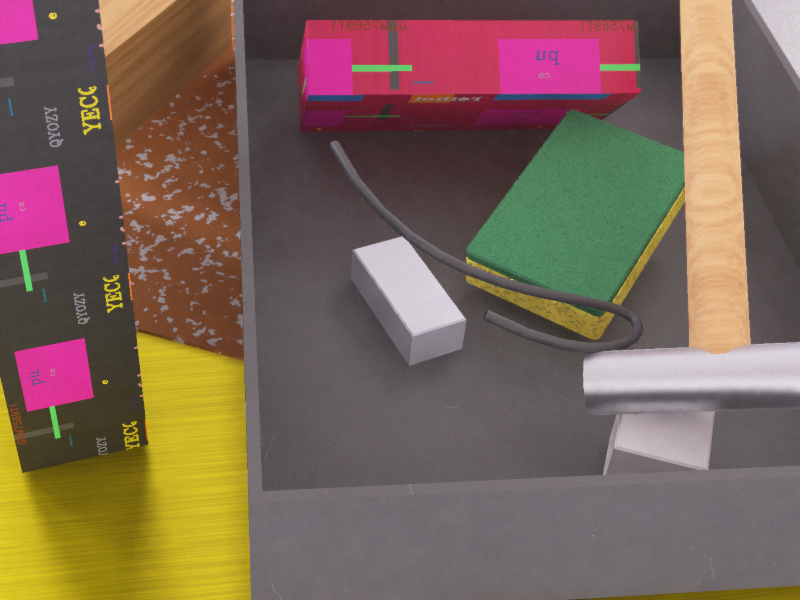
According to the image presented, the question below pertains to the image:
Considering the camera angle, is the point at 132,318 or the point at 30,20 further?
the point at 132,318

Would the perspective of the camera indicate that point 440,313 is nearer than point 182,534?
No

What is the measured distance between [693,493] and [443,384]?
152mm

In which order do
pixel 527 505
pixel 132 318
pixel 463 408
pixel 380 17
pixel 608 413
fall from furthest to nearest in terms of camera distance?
1. pixel 380 17
2. pixel 463 408
3. pixel 608 413
4. pixel 132 318
5. pixel 527 505

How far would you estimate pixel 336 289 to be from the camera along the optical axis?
0.614m

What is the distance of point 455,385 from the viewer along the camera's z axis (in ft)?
1.877

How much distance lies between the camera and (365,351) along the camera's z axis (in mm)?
584

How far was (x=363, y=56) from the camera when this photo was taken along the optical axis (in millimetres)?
620

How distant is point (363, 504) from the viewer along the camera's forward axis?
43.5 cm

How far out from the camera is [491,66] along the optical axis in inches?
24.72

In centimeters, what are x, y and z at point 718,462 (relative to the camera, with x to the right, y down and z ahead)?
(14.4, 7.3, 54.9)

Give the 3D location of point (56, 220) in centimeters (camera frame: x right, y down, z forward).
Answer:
(-12.3, -2.9, 43.7)

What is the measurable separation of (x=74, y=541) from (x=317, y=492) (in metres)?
0.129

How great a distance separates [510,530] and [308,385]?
0.145 meters

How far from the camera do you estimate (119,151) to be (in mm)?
688

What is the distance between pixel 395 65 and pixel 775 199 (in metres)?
0.227

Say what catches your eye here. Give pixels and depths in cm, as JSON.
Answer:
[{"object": "box", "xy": [463, 73], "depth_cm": 62.6}]

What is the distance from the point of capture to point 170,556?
0.499m
